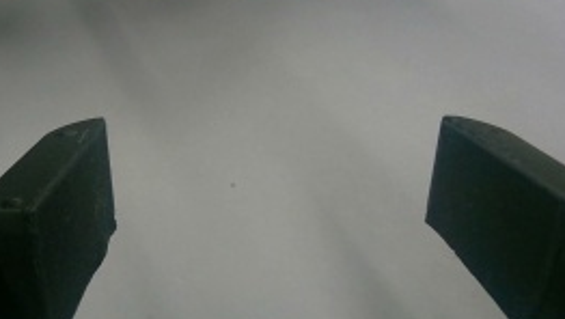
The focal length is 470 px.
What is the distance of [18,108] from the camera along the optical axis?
25.6cm

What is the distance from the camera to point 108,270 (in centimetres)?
19.1

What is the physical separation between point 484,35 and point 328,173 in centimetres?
8.9

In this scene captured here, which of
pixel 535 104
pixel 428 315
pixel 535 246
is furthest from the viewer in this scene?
pixel 535 104

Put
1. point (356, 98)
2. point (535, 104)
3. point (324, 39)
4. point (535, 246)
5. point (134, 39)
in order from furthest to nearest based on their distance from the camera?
point (134, 39) > point (324, 39) > point (356, 98) > point (535, 104) > point (535, 246)

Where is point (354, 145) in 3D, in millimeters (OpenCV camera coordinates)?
(29, -6, 193)

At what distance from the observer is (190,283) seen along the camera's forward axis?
0.590ft

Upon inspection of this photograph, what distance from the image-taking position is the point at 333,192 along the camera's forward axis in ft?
0.61

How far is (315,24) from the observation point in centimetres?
23.1

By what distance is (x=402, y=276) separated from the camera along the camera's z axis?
0.16 meters

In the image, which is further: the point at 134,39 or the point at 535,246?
the point at 134,39

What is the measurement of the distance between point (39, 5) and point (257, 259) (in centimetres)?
24.4

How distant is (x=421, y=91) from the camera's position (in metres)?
0.20

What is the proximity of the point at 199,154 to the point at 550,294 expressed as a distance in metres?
0.15

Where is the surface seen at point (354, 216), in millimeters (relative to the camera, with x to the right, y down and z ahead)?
(26, 21, 178)

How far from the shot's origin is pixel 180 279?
7.16 inches

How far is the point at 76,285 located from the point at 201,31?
0.634ft

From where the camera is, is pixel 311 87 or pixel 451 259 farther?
pixel 311 87

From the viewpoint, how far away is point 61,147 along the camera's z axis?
8.5 cm

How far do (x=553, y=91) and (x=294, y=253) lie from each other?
0.375ft

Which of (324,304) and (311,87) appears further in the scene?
(311,87)

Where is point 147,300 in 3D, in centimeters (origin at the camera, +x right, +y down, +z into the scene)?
(-5.3, 5.6, 18.0)

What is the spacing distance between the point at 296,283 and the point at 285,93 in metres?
0.09
